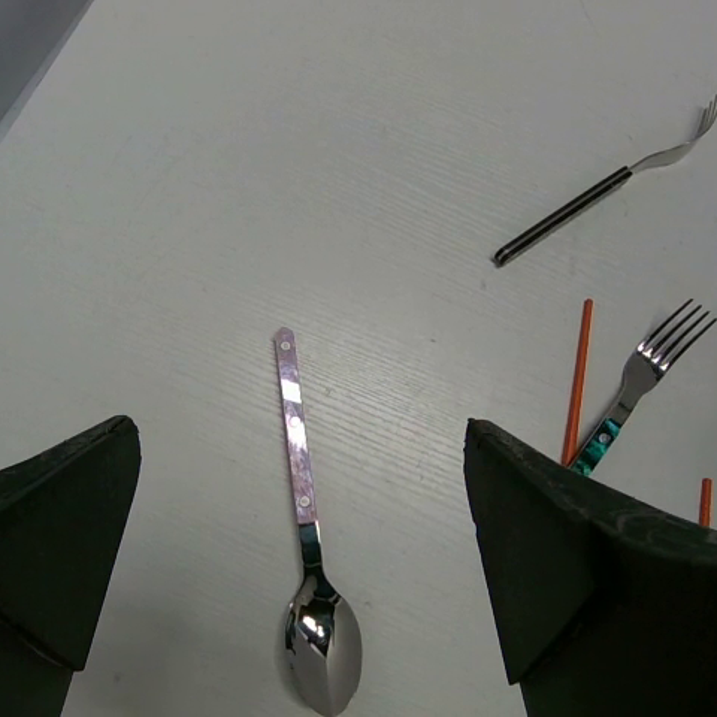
[request] In which lateral direction, left or right, does the teal-handled fork sit relative to the gripper? Tell me briefly.
[reply] Right, no doubt.
[request] Tell me the distance between the camera and the handle at column 513, row 250. Use cm. Tell me briefly.
[reply] Somewhere near 37.9 centimetres.
[request] Along the gripper's pointing direction, how far is the fingertip plane from the teal-handled fork, in cm? Tell me briefly.
[reply] Still 16.7 centimetres.
[request] Measure the gap from the fingertips to the spoon at column 323, row 635. Use cm. Tell me briefly.
[reply] Something like 19.3 centimetres.
[request] Is the handle at column 513, row 250 left or right of the gripper, and by how much, in cm? Tell me briefly.
[reply] Approximately 12.9 centimetres to the right.
